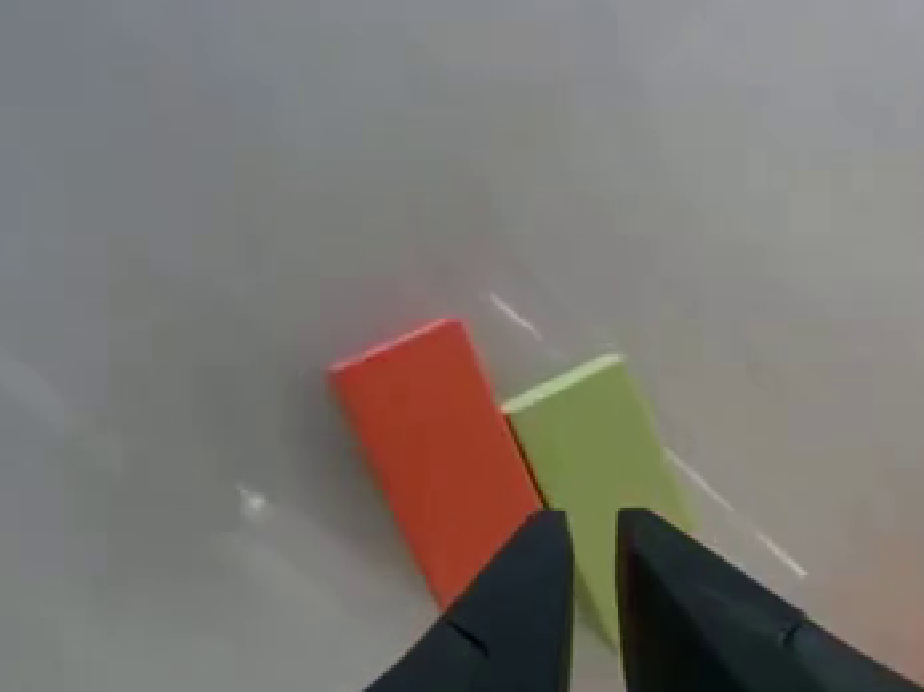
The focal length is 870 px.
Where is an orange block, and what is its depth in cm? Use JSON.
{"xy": [411, 387], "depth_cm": 18.2}
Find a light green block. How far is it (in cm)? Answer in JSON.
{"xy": [581, 424], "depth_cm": 18.9}
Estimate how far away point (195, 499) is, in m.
0.189
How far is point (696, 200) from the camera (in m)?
0.204
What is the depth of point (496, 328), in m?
0.198
